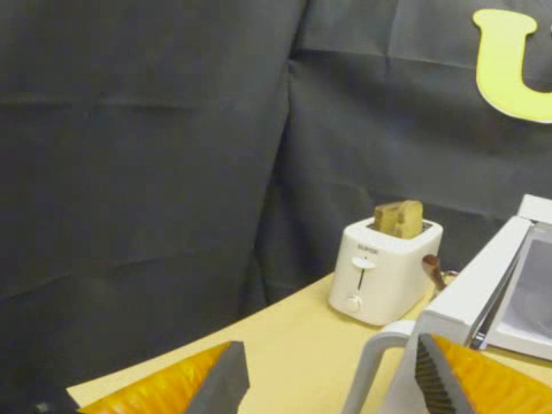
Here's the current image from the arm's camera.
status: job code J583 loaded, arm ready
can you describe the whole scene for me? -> a white toaster with bread sticking out of its slots sits on a light wood-coloured table, next to a white appliance with a curved handle. a dark cloth hangs behind the table, with part of a yellow shape on it at the top right. two orange and dark grey gripper fingers poke in at the bottom.
Range to pixel [499, 176]? A rough figure will do. Reply in plain English. -> Looking through the camera, pixel [499, 176] is about 0.80 m away.
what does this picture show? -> a gripper's view of a white toaster holding bread on a light tabletop, with another white appliance beside it and a dark cloth behind.
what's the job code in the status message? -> J583
Of pixel [246, 145] and the white toaster located at [382, 267], which one is farther from the camera? Reply in plain English. -> As for the white toaster located at [382, 267] and pixel [246, 145], the farther away is pixel [246, 145].
Is pixel [250, 395] nearer the camera than pixel [223, 288] is? -> yes
